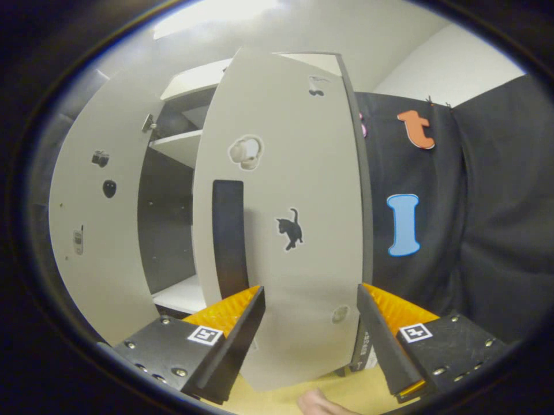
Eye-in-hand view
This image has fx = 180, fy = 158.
which farther the point at (389, 183) vs the point at (183, 164): point at (389, 183)
which nearer the point at (204, 320) vs the point at (417, 277): point at (204, 320)
distance from camera to the point at (425, 202) (centimeters): 54
